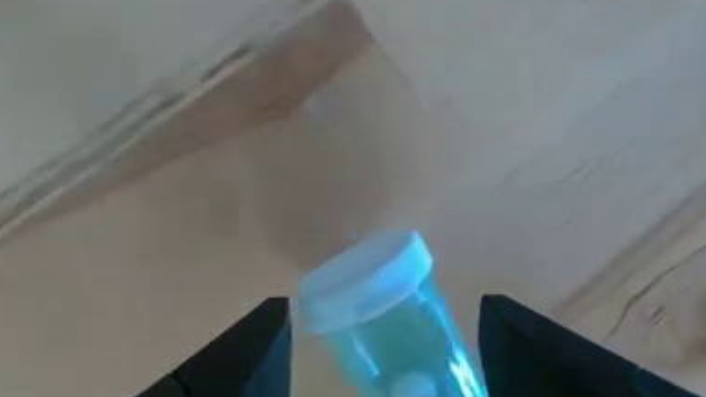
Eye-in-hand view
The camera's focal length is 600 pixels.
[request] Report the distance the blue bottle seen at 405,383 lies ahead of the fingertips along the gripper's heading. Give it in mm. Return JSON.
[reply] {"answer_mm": 6}
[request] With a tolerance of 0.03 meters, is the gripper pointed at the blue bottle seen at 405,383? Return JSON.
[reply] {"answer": true}
